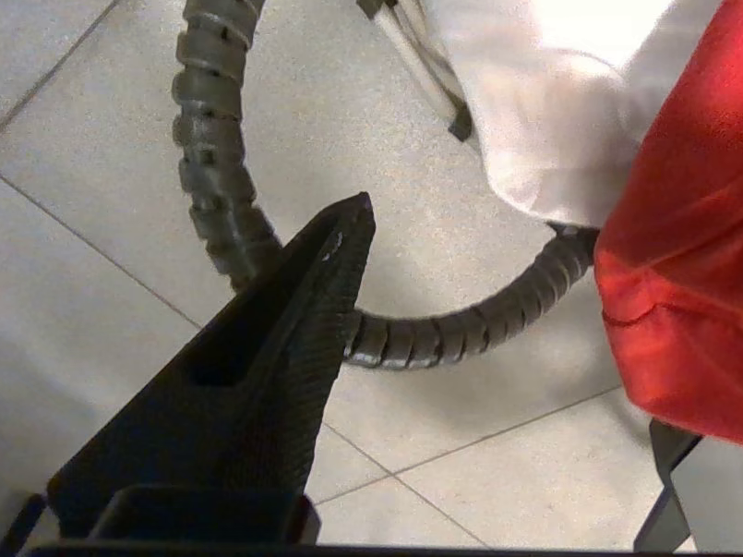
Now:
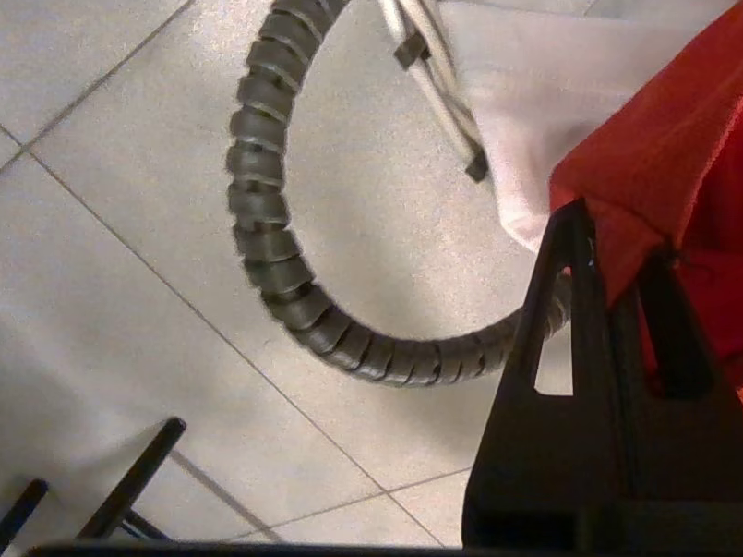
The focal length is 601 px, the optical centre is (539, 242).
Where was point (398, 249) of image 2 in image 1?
[380, 230]
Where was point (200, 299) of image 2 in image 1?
[181, 298]
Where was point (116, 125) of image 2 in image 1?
[69, 124]
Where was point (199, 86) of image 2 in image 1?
[152, 75]
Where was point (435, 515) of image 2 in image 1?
[443, 493]
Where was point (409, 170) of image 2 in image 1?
[383, 146]
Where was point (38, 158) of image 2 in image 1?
out of view
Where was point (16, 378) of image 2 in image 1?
out of view
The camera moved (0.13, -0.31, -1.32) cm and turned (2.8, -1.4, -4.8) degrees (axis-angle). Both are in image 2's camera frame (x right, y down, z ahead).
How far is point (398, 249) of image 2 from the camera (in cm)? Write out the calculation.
Match in image 1: (380, 230)
Lens distortion: small
With the camera's turn undone = (380, 230) rotated by (-2.8, 1.4, 4.8) degrees = (396, 247)
Shift in x = 396 - 398 = -2 px, too small to triangulate
Estimated depth ≈ 58.4 cm
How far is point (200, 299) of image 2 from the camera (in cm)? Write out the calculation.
Match in image 1: (181, 298)
Lens distortion: small
With the camera's turn undone = (181, 298) rotated by (-2.8, 1.4, 4.8) degrees = (194, 297)
Shift in x = 194 - 200 = -6 px, too small to triangulate
Estimated depth ≈ 65.1 cm
